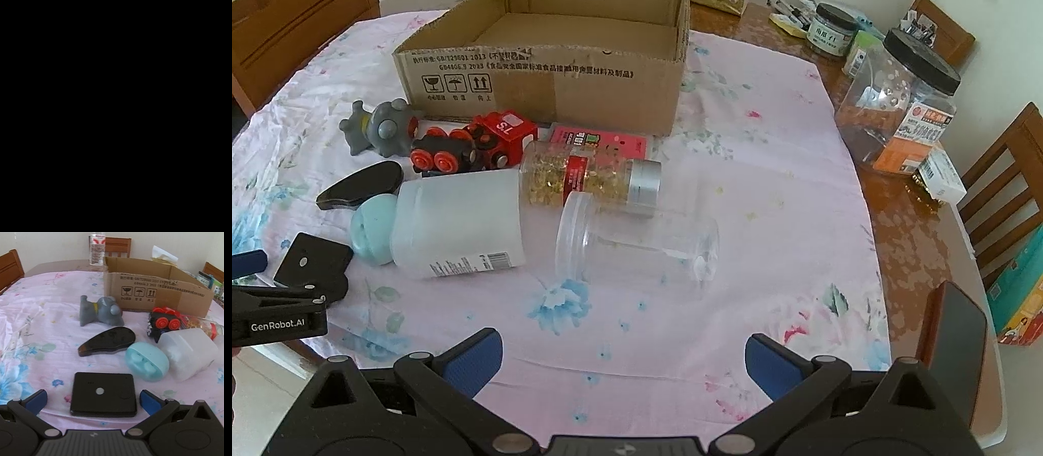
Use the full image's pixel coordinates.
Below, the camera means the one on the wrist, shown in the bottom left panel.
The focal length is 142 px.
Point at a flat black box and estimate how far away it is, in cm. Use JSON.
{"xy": [104, 395], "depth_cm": 14.1}
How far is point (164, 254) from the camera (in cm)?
44.8
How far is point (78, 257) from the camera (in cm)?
110.4
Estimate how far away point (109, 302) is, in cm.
20.7
